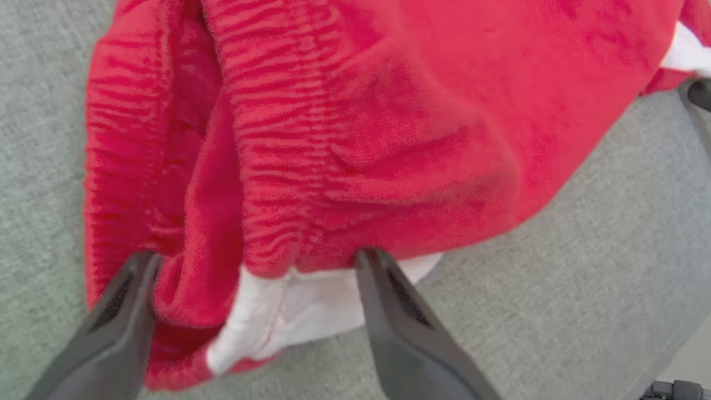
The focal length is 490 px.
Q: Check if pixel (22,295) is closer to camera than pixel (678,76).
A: Yes.
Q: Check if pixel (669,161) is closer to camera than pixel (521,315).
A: No.
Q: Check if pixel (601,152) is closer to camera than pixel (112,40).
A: No.
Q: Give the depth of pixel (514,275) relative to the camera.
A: 0.152 m.
